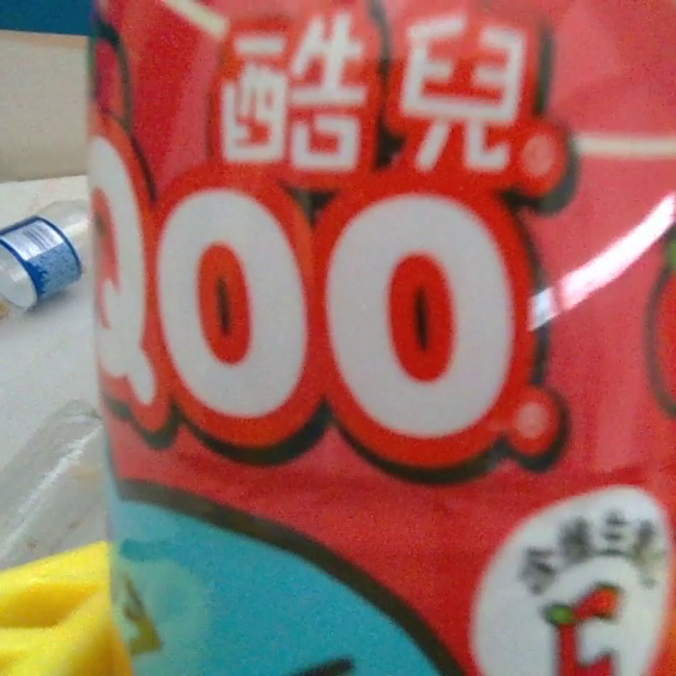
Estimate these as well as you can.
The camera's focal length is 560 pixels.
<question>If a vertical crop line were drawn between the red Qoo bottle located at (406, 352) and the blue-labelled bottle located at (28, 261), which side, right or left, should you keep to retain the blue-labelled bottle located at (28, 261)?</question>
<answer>left</answer>
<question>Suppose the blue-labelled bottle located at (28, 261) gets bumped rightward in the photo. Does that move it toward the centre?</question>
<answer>yes</answer>
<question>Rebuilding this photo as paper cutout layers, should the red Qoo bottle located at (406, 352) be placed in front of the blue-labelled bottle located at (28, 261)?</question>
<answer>yes</answer>
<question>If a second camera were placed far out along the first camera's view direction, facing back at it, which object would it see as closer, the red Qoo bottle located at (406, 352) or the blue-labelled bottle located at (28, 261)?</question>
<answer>the blue-labelled bottle</answer>
